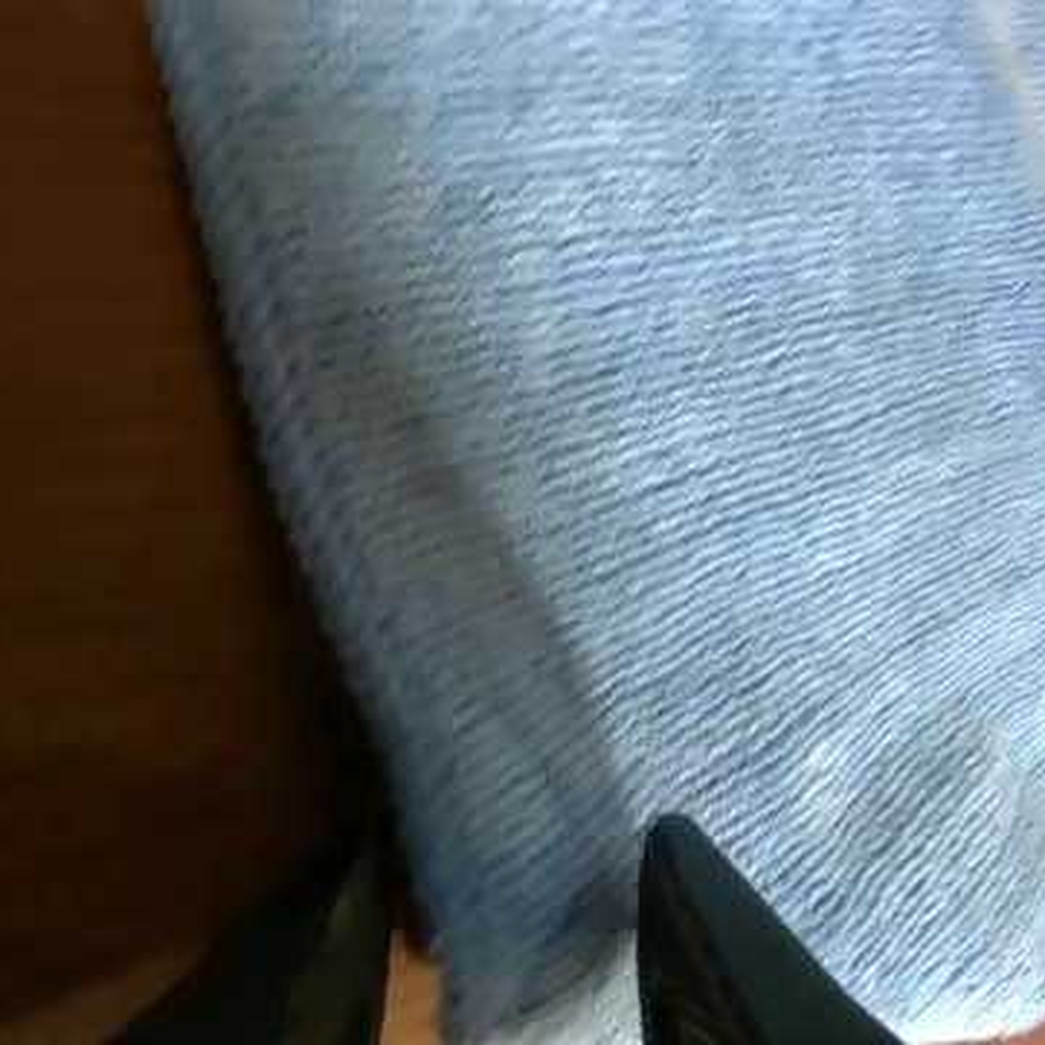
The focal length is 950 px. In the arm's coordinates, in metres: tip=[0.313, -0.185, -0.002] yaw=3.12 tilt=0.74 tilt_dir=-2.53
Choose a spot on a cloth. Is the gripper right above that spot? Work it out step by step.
Cloth: pixel (785, 329)
Going straight down, the gripper lands at: (491, 854)
Error right in the image: about 0.049 m
Error up in the image: about 0.058 m
Image right, in the arm's axes = (cos(yaw), sin(yaw)) = (cos(3.12), sin(3.12)) = (-1.000, 0.022)
Image up, in the arm's axes = (-sin(yaw), cos(yaw)) = (-0.022, -1.000)
Move = error right * image right + error up * image up = 0.049 * (-1.000, 0.022) + 0.058 * (-0.022, -1.000) = (-0.050, -0.057) m
Target = tip + move = (0.313, -0.185) + (-0.050, -0.057) = (0.263, -0.242) m
Distance to move = sqrt((-0.050)^2 + (-0.057)^2) = 0.076 m
Lined up (within 0.02 m)? 0.076 >= 0.02, so no
